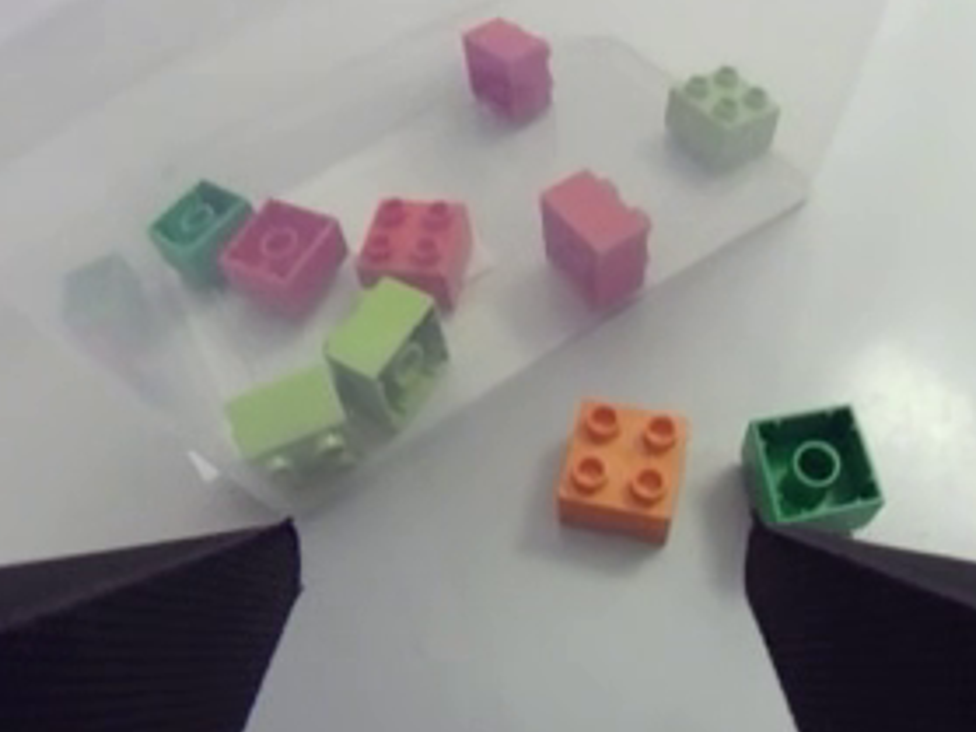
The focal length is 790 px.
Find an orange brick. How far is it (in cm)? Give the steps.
Location: (624, 464)
Edges: (566, 459), (679, 481)
Size in the image = √((679 − 566)² + (481 − 459)²) = 115 px
True size ≈ 3.1 cm
Depth = focal length × true size / size in the image = 790 × 3.1 / 115 = 21.3 cm
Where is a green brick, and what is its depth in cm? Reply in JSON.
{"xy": [813, 471], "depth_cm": 21.0}
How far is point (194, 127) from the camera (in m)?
0.105
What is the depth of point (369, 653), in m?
0.205
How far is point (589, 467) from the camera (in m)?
0.210
